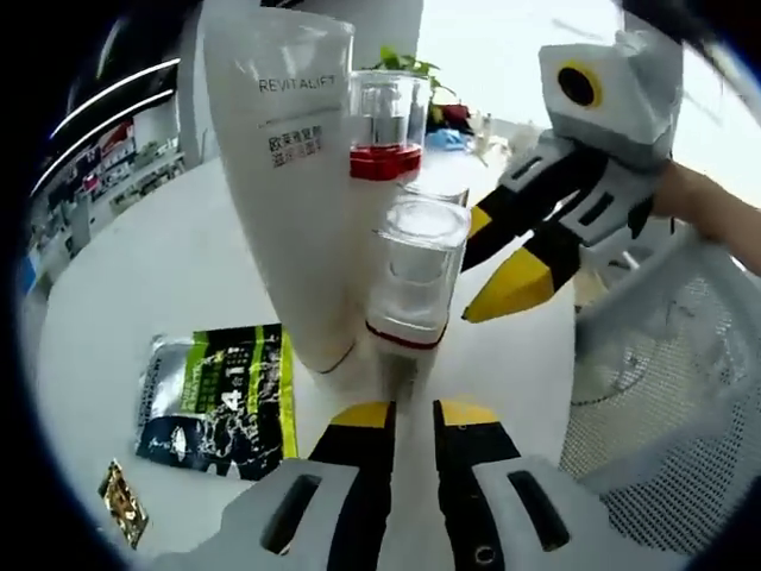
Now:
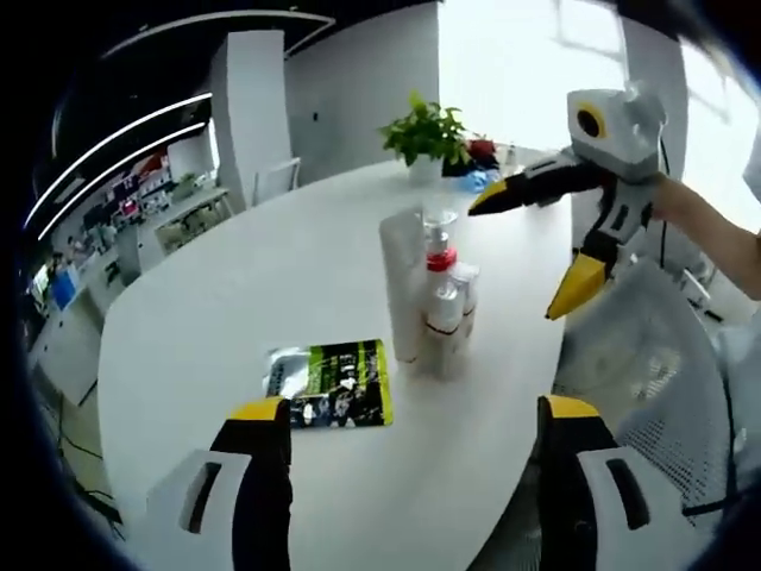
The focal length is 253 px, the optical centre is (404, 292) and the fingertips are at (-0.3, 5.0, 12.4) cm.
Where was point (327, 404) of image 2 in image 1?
[204, 432]
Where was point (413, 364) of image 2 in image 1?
[331, 375]
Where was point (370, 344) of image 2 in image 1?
[273, 330]
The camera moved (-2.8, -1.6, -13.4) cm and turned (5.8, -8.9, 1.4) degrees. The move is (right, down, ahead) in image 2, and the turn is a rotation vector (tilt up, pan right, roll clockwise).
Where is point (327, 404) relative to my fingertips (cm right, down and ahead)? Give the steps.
In image 1: (204, 432)
Lens distortion: too large to triangulate
Estimated depth ≈ 25.0 cm
Right of the camera ≈ -8.5 cm
Down from the camera ≈ 12.3 cm
Offset = (right, down, depth) − fingertips = (-8.5, 12.3, 25.0) − (-0.3, 5.0, 12.4) = (-8.2, 7.3, 12.6) cm
Would the fingertips close on that exact spot? no
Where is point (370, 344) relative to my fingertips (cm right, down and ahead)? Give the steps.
In image 1: (273, 330)
Lens distortion: too large to triangulate
Estimated depth ≈ 32.0 cm
Right of the camera ≈ -4.4 cm
Down from the camera ≈ 6.7 cm
Offset = (right, down, depth) − fingertips = (-4.4, 6.7, 32.0) − (-0.3, 5.0, 12.4) = (-4.1, 1.7, 19.6) cm
Would the fingertips close on that exact spot? no
